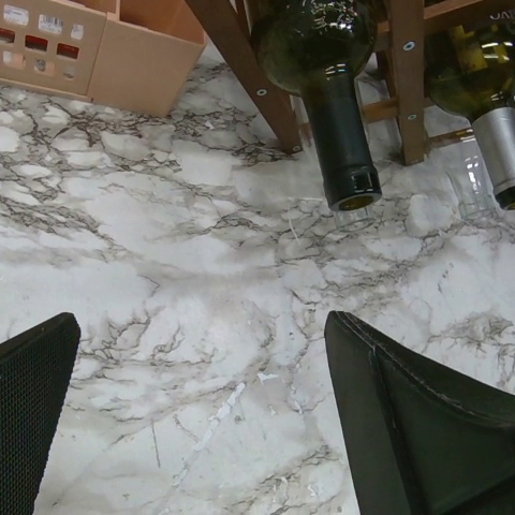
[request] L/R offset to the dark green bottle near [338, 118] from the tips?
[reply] 7.2cm to the right.
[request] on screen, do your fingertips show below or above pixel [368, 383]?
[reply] Above.
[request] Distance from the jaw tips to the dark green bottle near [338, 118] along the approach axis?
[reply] 14.3cm.
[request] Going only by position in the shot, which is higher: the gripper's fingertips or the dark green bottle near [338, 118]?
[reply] The dark green bottle near [338, 118].
